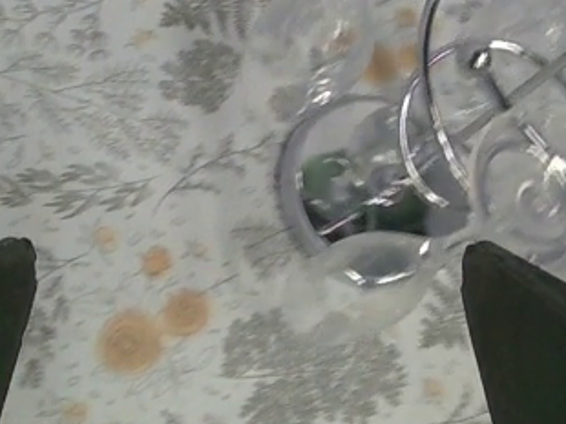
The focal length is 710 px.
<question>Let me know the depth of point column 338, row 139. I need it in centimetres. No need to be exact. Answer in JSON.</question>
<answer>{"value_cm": 52}</answer>
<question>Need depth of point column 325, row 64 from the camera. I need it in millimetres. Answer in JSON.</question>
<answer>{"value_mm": 401}</answer>
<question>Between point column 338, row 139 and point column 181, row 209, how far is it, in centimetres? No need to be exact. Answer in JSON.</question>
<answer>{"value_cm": 12}</answer>
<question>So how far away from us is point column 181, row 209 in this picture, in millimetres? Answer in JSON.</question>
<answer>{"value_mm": 487}</answer>
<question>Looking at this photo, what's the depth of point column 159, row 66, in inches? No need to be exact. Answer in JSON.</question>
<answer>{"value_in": 20}</answer>
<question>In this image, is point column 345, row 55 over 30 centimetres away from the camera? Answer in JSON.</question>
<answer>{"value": true}</answer>
